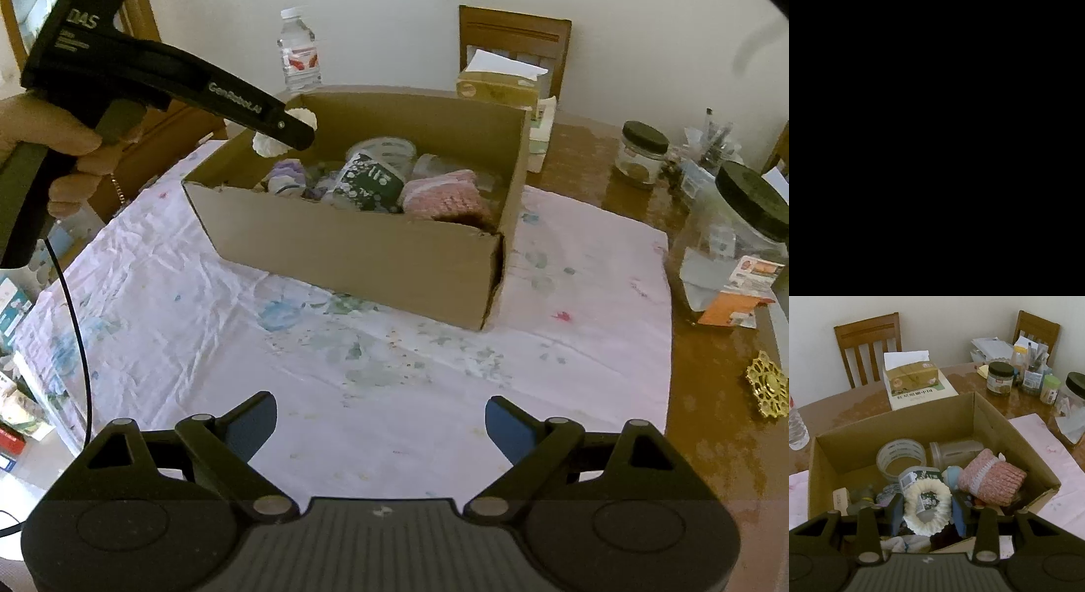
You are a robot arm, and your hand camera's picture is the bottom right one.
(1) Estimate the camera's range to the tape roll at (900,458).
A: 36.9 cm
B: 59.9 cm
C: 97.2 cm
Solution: A
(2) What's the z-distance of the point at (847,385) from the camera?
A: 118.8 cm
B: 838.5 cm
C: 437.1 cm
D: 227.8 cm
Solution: A
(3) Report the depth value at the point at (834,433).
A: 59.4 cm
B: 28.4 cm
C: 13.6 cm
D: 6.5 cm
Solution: B
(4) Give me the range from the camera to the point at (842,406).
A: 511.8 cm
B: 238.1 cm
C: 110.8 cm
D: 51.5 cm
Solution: D
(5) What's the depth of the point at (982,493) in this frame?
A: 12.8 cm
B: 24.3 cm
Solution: B
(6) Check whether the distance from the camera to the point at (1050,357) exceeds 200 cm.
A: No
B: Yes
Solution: A
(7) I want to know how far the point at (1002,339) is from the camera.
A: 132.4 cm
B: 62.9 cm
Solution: A
